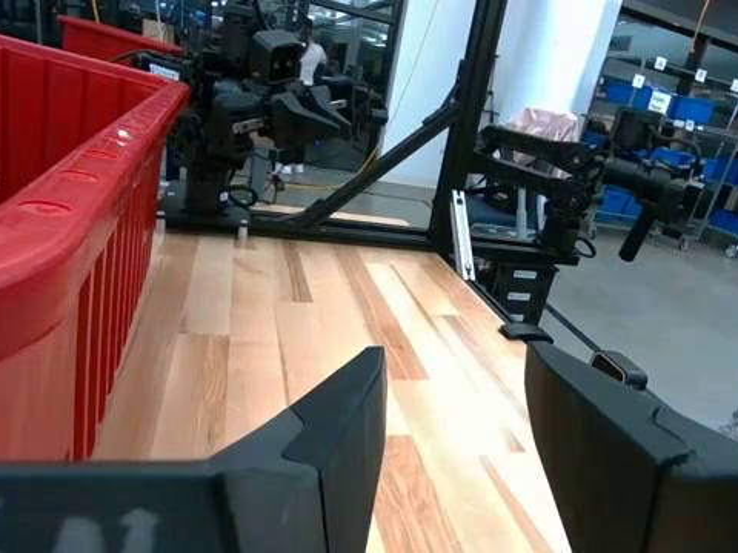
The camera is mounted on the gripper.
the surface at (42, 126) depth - 53.9 cm.
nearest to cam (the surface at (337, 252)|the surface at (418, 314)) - The surface at (418, 314).
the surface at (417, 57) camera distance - 371.6 cm.
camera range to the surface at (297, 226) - 79.7 cm.
